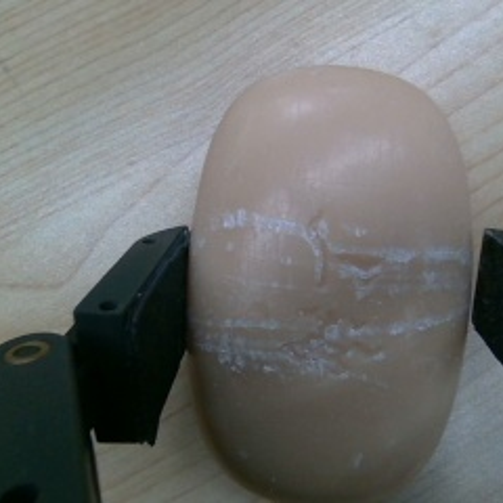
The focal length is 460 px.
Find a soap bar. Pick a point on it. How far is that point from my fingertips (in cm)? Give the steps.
Where the fingertips would meet: pixel (330, 259), depth: about 11.2 cm
Soap bar: pixel (330, 271), depth: about 7.2 cm
Ahead = object depth - fingertip depth = 7.2 - 11.2 = -4.0 cm
Right of the fingertips: about -0.3 cm
Down from the fingertips: about 0.1 cm
Distance = sqrt(ahead^2 + right^2 + down^2) = sqrt((-4.0)^2 + (-0.3)^2 + 0.1^2) = 4.0 cm
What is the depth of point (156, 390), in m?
0.073
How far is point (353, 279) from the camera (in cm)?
7.3
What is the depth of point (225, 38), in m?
0.109
